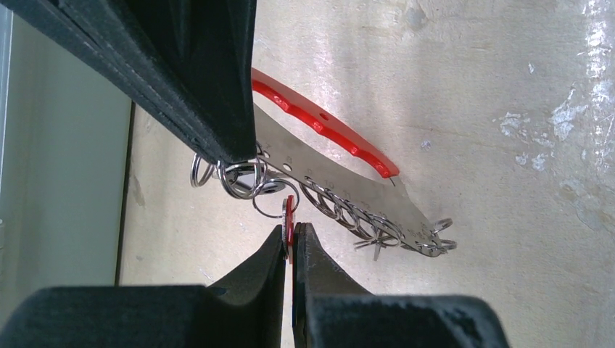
Query: How far is the spot at (214, 151) from where the picture was taken, in centimeters? Roughly is fine.
Result: 9 cm
Query: Estimate the distance between the camera and the spot at (508, 209). [centimeters] Roughly is fine.
Result: 17 cm
Query: Looking at this photo, what's the depth of the spot at (54, 120), in centimeters? Roughly is fine.
Result: 24 cm
Query: How far away from the viewer does the spot at (6, 241) sit, in centimeters? Roughly is fine.
Result: 22 cm
Query: The spot at (90, 25) or the spot at (510, 285): which one is farther away from the camera?
Result: the spot at (510, 285)
Query: Measure the straight-line distance from the spot at (54, 120) to the spot at (6, 241). [centimeters] Roughly is fine.
Result: 9 cm
